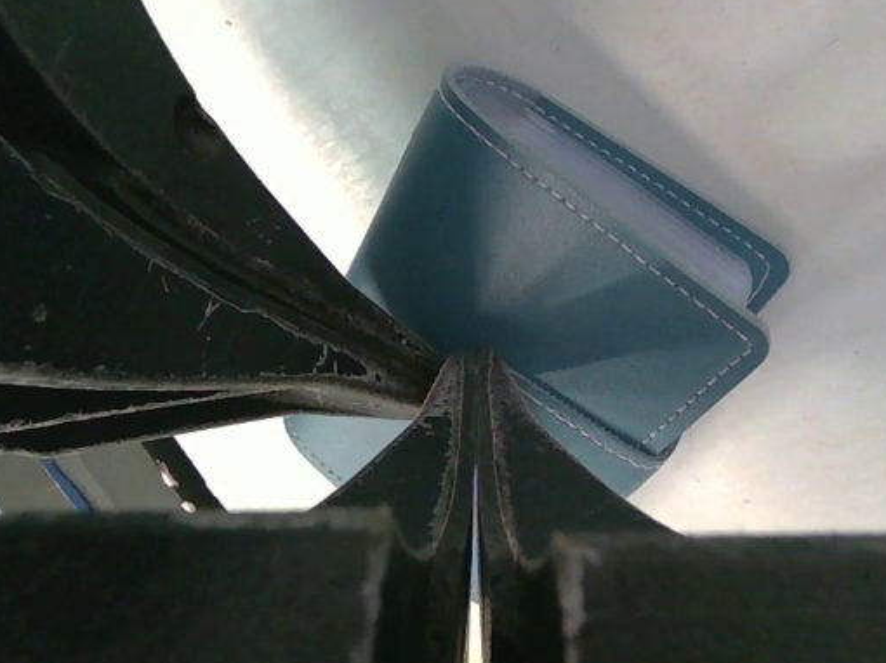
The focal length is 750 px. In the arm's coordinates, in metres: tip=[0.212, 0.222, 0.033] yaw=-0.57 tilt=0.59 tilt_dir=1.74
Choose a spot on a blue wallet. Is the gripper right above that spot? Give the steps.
Blue wallet: pixel (546, 256)
Going straight down, the gripper lands at: (523, 313)
Offset right in the picture ≈ 0.012 m
Offset up in the picture ≈ 0.026 m
Picture right, in the arm's axes = (cos(yaw), sin(yaw)) = (cos(-0.57), sin(-0.57)) = (0.842, -0.540)
Picture up, in the arm's axes = (-sin(yaw), cos(yaw)) = (0.540, 0.842)
Move = offset right * picture right + offset up * picture up = 0.012 * (0.842, -0.540) + 0.026 * (0.540, 0.842) = (0.024, 0.015) m
Target = tip + move = (0.212, 0.222) + (0.024, 0.015) = (0.236, 0.237) m
Length of the move = sqrt(0.024^2 + 0.015^2) = 0.028 m
Lined up (within 0.02 m)? 0.028 >= 0.02, so no
